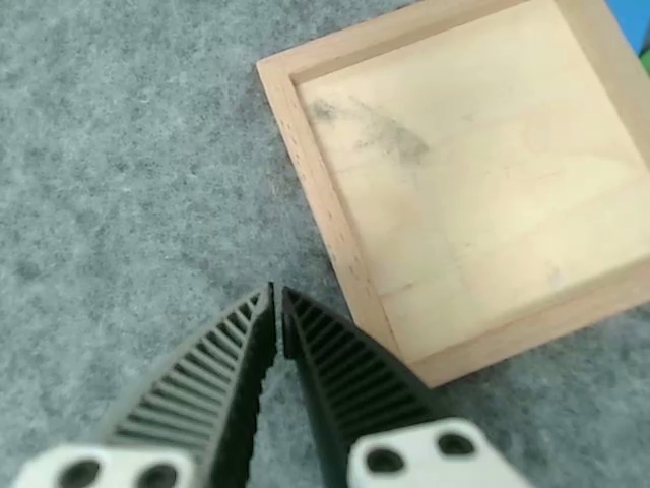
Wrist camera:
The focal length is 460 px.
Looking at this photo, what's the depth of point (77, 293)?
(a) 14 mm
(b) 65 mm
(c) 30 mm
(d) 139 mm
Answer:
d
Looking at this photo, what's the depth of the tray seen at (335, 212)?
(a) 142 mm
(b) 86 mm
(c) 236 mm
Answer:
a
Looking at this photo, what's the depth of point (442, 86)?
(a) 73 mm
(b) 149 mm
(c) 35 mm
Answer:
b
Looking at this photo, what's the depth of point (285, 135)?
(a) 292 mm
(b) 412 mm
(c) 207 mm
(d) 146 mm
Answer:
d
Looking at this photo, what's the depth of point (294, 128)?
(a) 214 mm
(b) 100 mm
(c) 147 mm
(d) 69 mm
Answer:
c
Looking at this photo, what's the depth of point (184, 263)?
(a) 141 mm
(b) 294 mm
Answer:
a
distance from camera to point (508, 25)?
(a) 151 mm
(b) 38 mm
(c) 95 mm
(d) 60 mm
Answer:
a
